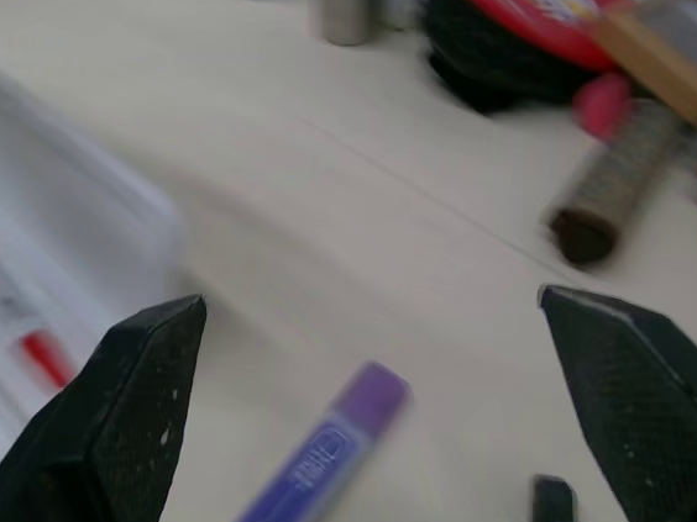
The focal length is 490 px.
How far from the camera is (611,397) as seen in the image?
3.13 inches

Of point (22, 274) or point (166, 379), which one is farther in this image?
point (22, 274)

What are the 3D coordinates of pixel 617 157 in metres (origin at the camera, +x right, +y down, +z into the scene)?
(0.195, -0.076, 0.361)

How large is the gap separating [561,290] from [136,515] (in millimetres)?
83

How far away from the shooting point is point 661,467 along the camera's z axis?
0.223ft

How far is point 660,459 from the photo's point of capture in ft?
0.224

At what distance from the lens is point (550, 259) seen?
335 millimetres

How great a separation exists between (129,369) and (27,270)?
246 millimetres

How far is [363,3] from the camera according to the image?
1.544ft

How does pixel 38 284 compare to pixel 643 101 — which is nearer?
pixel 38 284

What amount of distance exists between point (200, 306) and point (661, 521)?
83 mm

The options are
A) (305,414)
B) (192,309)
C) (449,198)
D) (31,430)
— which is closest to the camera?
(31,430)

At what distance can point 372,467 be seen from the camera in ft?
0.741

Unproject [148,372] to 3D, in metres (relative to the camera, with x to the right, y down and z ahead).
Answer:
(-0.029, 0.016, 0.070)

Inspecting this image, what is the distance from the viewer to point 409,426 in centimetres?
24.1

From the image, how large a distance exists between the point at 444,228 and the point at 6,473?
312mm

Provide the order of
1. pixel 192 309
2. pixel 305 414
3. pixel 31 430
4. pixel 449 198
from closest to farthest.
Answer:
pixel 31 430, pixel 192 309, pixel 305 414, pixel 449 198

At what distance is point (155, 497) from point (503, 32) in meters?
0.441

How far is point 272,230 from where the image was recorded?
32.3 centimetres

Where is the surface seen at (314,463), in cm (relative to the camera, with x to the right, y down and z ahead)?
(-1.6, 9.1, 22.0)

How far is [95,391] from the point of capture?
0.062 meters

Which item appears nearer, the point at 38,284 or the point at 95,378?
the point at 95,378
